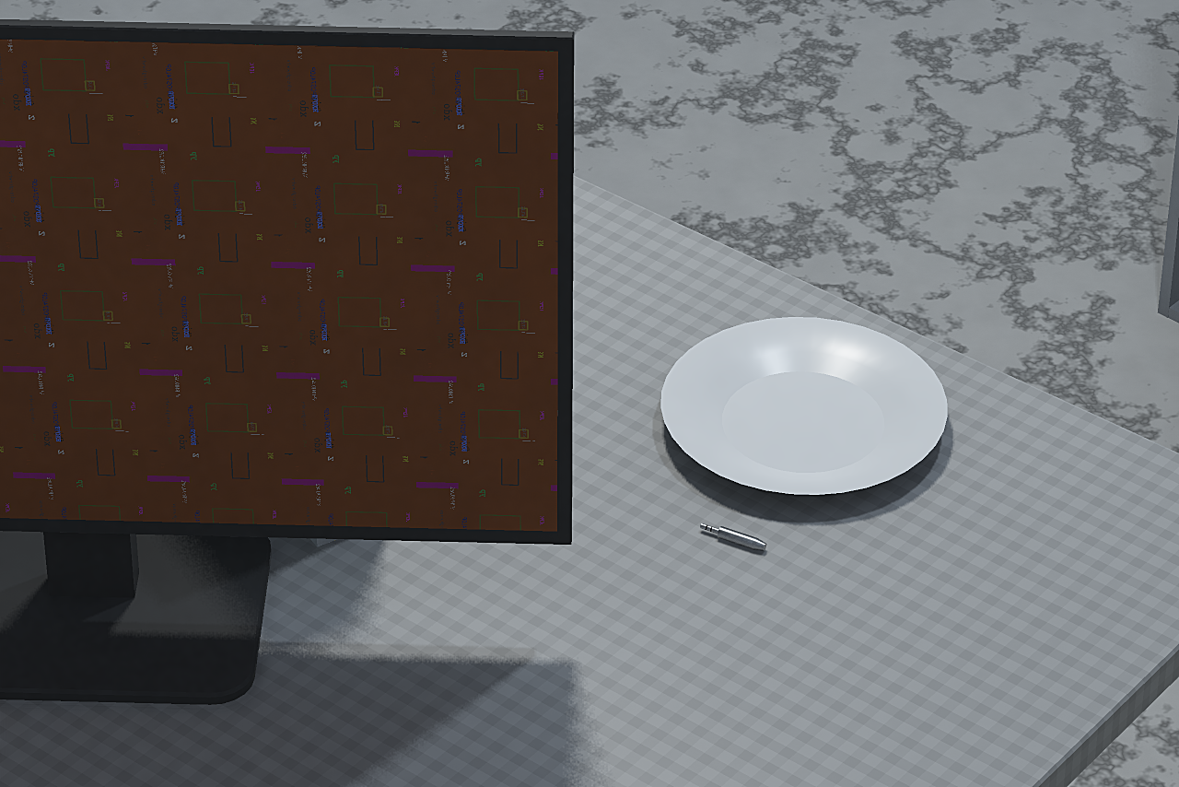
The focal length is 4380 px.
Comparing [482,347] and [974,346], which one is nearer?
[482,347]

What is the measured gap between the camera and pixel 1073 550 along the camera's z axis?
285.9cm

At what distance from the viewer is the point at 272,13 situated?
4912mm

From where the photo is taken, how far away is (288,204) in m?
2.593

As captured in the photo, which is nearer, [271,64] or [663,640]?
[271,64]

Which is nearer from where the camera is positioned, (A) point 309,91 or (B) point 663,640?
(A) point 309,91

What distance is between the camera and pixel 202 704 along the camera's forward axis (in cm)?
273.6

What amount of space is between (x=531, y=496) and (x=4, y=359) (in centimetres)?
33.7

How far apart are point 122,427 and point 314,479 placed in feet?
0.406

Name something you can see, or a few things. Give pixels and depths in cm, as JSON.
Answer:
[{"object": "plate", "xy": [804, 405], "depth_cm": 297.1}]

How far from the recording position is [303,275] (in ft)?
8.614

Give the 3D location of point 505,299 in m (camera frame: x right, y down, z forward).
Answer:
(-0.051, -0.056, 2.632)

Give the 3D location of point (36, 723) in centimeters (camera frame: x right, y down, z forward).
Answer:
(-34.4, 20.5, 272.2)

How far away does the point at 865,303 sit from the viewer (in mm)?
4492

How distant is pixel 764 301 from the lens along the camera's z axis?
306.9 centimetres

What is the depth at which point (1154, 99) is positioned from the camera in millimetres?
4786

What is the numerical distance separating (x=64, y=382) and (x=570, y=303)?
317mm

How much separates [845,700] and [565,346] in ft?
0.971
